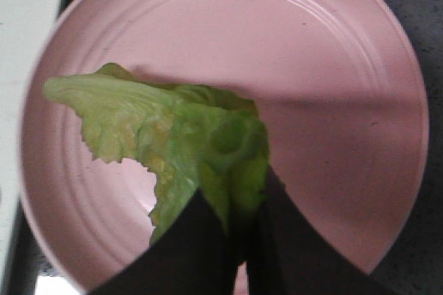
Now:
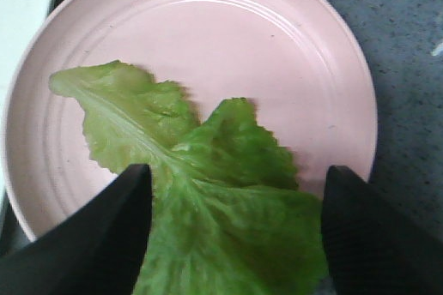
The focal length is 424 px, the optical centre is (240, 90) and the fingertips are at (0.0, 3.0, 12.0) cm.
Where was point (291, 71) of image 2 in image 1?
[324, 62]
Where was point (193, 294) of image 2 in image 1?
out of view
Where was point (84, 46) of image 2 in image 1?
[102, 43]
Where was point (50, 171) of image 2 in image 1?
[69, 180]
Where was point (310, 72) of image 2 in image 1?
[347, 62]
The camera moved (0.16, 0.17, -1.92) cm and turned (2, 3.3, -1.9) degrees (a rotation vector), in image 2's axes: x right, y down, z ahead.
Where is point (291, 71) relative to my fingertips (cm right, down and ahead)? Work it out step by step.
In image 1: (324, 62)
Lens distortion: small
Without the rotation = (324, 62) rotated by (-2, -3.3, 1.9) degrees = (299, 79)
Disparity in x = 299 - 291 = 8 px, too small to triangulate
Estimated depth ≈ 25.5 cm
Right of the camera = (x - centre x) * depth / focal length = (291 - 240) * 25.5 / 424 = 3.1 cm
Down from the camera = (y - centre y) * depth / focal length = (71 - 90) * 25.5 / 424 = -1.1 cm
Offset = (right, down, depth) - fingertips = (3.1, -1.1, 25.5) - (0.0, 3.0, 12.0) = (3.1, -4.1, 13.5) cm
Is that point where the fingertips would close? no
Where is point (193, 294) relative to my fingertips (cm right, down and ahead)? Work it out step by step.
In image 1: out of view, so can't triangulate
Estimated depth ≈ 20.4 cm
Right of the camera = (x - centre x) * depth / focal length = (193 - 240) * 20.4 / 424 = -2.3 cm
Down from the camera = (y - centre y) * depth / focal length = (294 - 90) * 20.4 / 424 = 9.8 cm
Offset = (right, down, depth) - fingertips = (-2.3, 9.8, 20.4) - (0.0, 3.0, 12.0) = (-2.3, 6.8, 8.4) cm
Is that point where the fingertips would close? no
